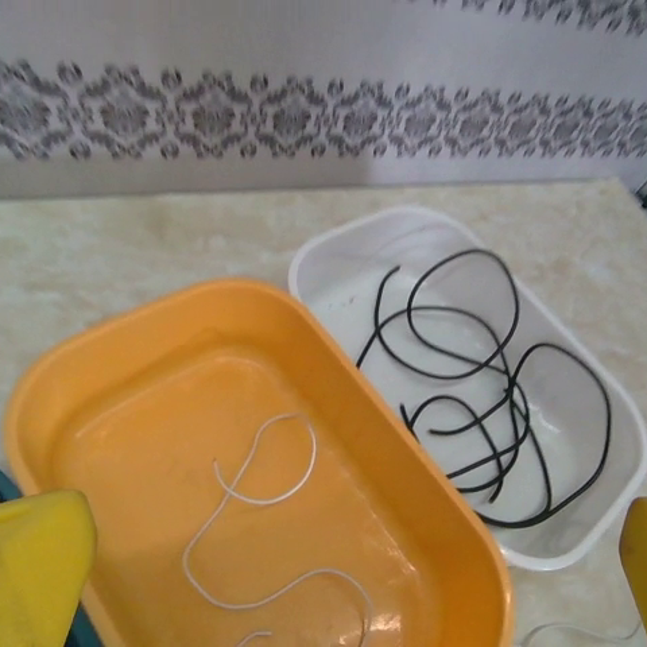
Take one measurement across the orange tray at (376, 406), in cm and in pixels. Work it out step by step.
True span ≈ 19.4 cm
Opposite edges: (10, 463), (432, 463)
Span in pixels = 432 - 10 = 422 px
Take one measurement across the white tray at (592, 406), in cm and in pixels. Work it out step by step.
True span ≈ 24.5 cm
Opposite edges: (360, 220), (608, 527)
Span in pixels = √((608 - 360)² + (527 - 220)²) = 395 px
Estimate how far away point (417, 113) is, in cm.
44.7
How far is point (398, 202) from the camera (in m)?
0.498
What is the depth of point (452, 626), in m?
0.280
